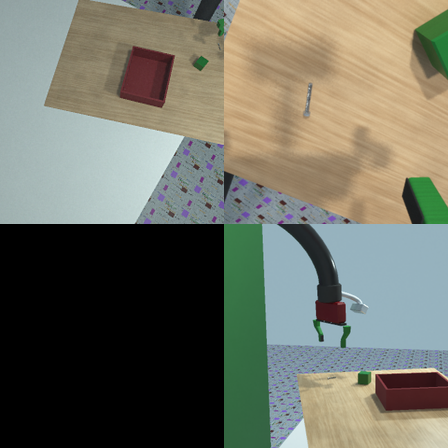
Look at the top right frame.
Prompt: Estimate the camera's range to the bolt @ [308, 97]. A rough figure will do.
Response: approx. 20cm

Prompt: Estimate the camera's range to the spot at [255, 170]. A rough figure will do.
Response: approx. 24cm

Prompt: Estimate the camera's range to the spot at [255, 175]. A rough figure will do.
Response: approx. 24cm

